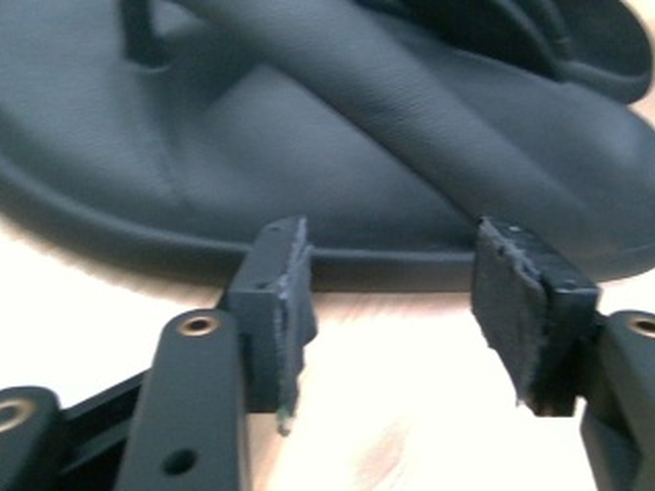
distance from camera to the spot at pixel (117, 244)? The camera is 122 mm from the spot at pixel (117, 244).
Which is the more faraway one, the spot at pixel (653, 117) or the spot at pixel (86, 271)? Probably the spot at pixel (653, 117).
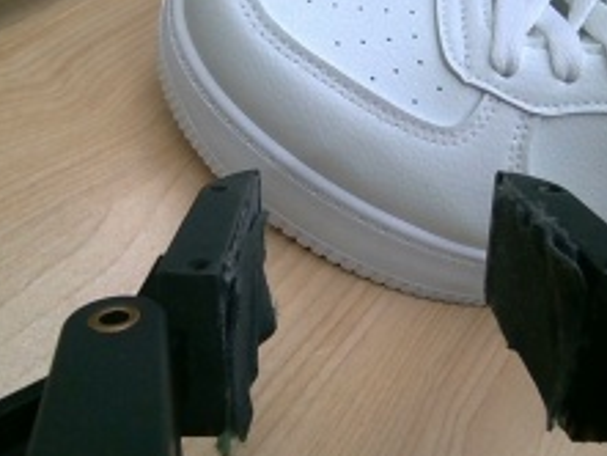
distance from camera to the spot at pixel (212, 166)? The camera is 180 mm from the spot at pixel (212, 166).
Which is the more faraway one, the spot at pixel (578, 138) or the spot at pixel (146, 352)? Probably the spot at pixel (578, 138).
